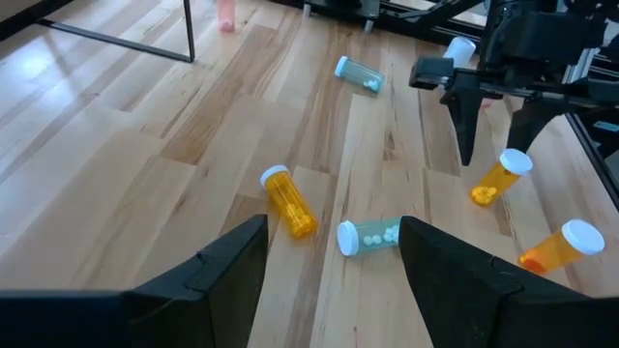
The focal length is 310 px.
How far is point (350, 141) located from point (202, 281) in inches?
11.91

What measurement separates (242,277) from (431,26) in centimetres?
57.1

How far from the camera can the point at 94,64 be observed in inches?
14.26

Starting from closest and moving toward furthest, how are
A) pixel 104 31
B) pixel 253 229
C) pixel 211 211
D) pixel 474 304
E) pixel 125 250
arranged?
1. pixel 474 304
2. pixel 253 229
3. pixel 125 250
4. pixel 211 211
5. pixel 104 31

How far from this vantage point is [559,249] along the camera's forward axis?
248mm

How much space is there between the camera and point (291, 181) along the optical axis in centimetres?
27.7

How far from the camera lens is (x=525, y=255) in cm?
28.2

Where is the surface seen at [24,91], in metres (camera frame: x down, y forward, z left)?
(-0.087, 0.318, 0.294)

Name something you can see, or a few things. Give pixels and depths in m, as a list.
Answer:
- toppled orange bottle (288, 200): 0.270 m
- toppled teal bottle (368, 235): 0.258 m

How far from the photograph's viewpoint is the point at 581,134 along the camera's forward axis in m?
0.435

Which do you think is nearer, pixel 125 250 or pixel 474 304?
pixel 474 304

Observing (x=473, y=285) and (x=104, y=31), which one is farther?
(x=104, y=31)

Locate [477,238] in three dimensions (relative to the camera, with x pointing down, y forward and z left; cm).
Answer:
(5.8, 29.6, -15.7)

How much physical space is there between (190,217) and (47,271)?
0.101m

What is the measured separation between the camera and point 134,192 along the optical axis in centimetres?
26.9

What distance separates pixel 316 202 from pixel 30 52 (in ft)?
1.219

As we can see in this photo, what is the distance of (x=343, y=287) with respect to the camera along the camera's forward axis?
248mm

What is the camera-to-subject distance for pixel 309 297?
240 millimetres
